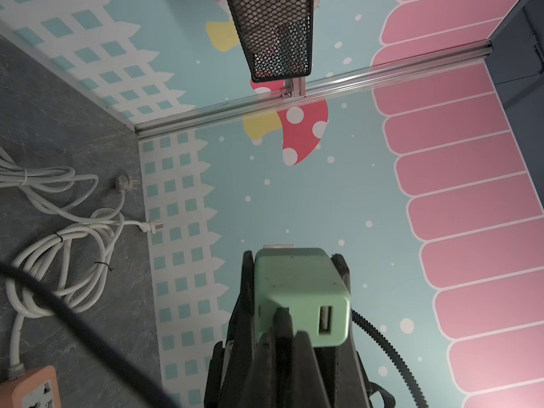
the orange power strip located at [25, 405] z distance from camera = 28.6 cm.
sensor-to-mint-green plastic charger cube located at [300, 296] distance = 11.0 cm.
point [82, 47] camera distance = 47.7 cm.
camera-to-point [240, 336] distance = 14.6 cm.
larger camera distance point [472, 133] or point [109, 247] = Point [472, 133].
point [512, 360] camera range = 53.8 cm.
